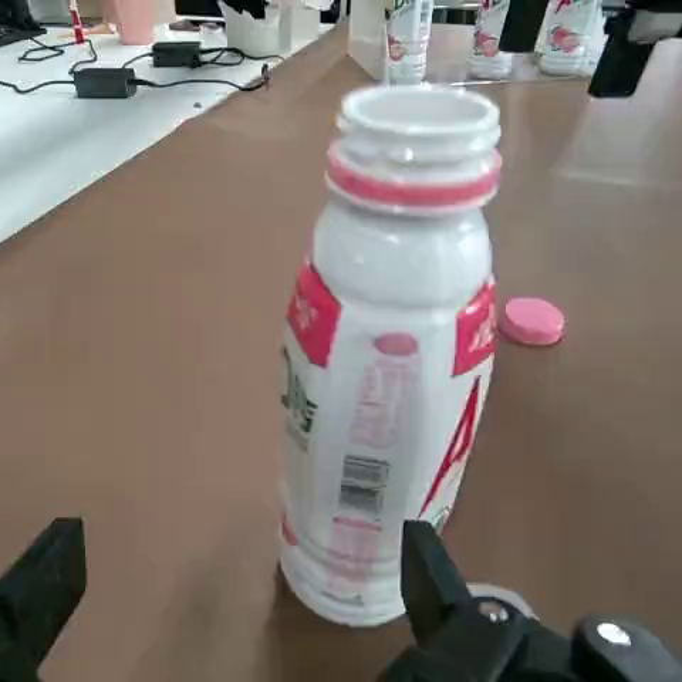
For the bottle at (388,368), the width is 0.061 m.
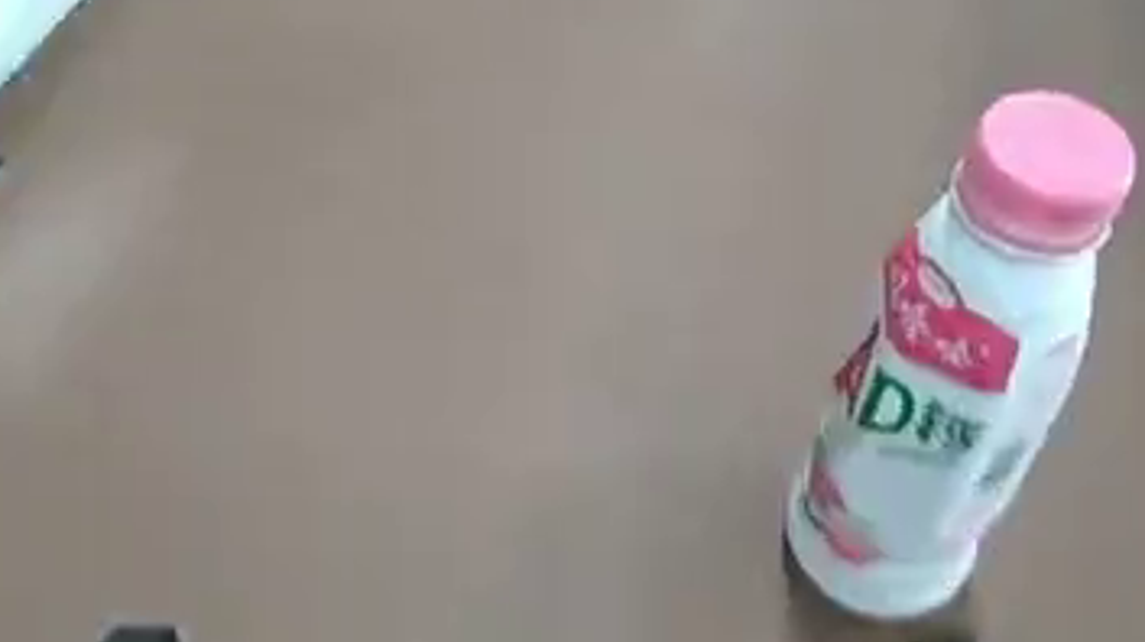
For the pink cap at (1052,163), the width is 0.039 m.
